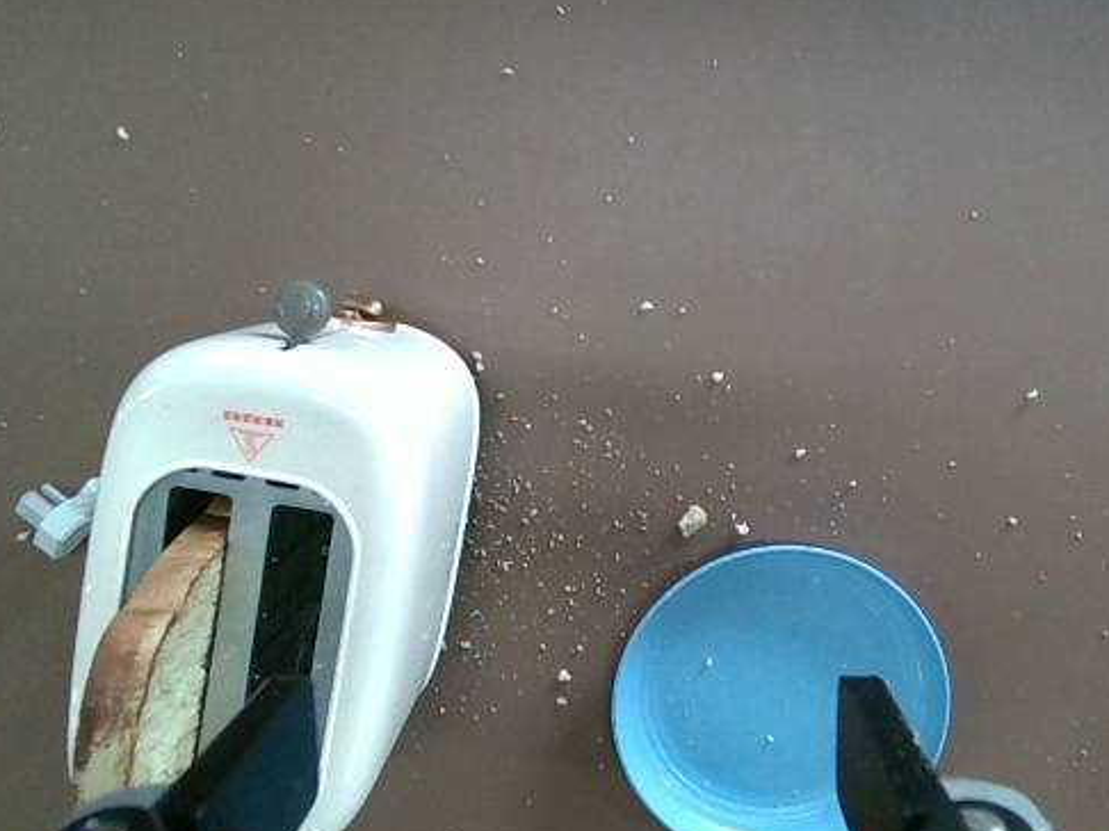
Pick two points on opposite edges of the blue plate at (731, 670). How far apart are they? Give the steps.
Real size ≈ 19.7 cm
Edges: (660, 820), (893, 582)
Size in the image = √((893 - 660)² + (820 - 582)²) = 333 px
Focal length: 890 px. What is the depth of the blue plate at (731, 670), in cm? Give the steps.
Depth = focal length × real size / size in the image = 890 × 19.7 / 333 = 52.7 cm
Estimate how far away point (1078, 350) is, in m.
0.518
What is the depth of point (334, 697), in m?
0.358
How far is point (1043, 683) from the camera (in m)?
0.541
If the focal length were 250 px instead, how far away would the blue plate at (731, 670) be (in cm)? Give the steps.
Depth = focal length × real size / size in the image = 250 × 19.7 / 333 = 14.8 cm
